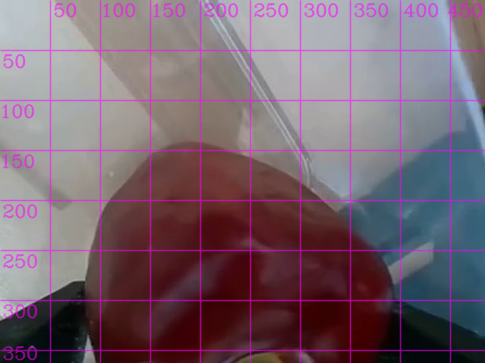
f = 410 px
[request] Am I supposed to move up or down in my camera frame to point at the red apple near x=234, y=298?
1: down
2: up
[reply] 2
